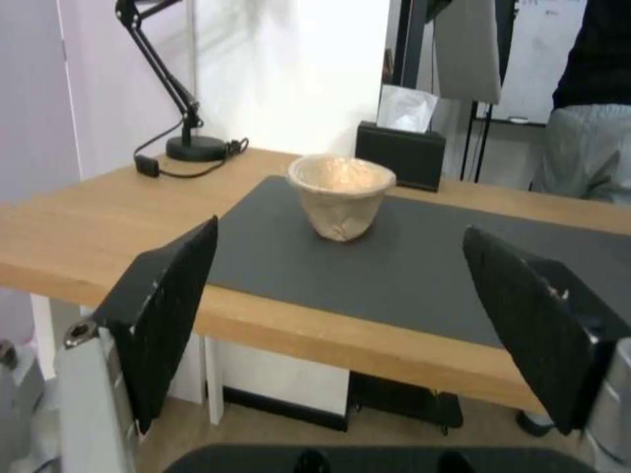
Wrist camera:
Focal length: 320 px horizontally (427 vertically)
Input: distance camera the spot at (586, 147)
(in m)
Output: Roughly 1.067m.
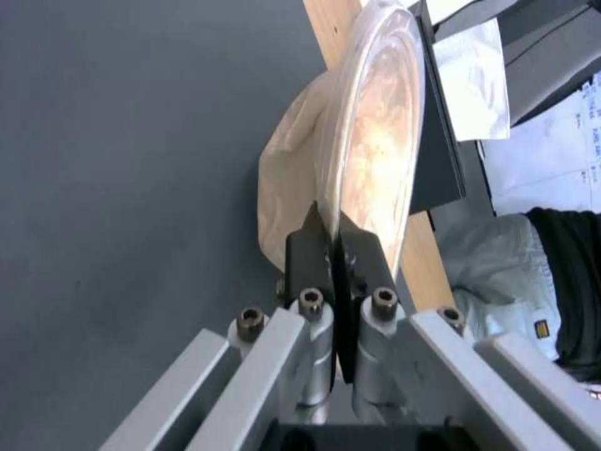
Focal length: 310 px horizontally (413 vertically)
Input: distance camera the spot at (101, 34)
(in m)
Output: Roughly 0.138m.
